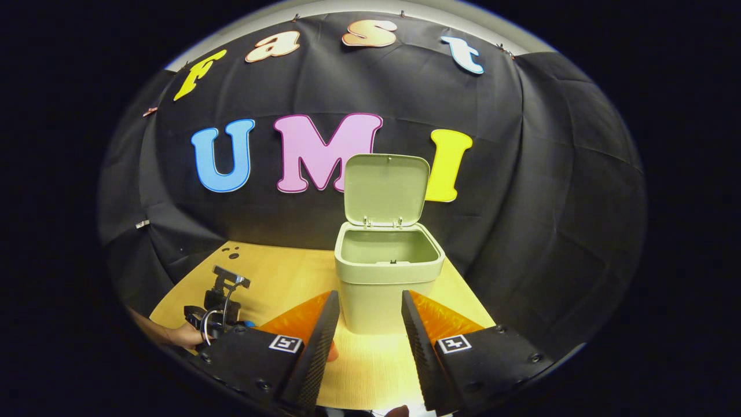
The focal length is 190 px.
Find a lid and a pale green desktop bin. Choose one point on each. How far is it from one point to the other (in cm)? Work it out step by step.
Lid: pixel (386, 177), depth ≈ 41.0 cm
Pale green desktop bin: pixel (389, 255), depth ≈ 53.1 cm
Difference across the image ≈ 23.3 cm
Depth difference = 53.1 − 41.0 = 12.1 cm
Distance = √(difference across the image² + depth difference²) = √(23.3² + 12.1²) = 26.3 cm
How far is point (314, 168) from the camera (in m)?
0.572
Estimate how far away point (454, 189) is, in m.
0.640
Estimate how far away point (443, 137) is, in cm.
53.4
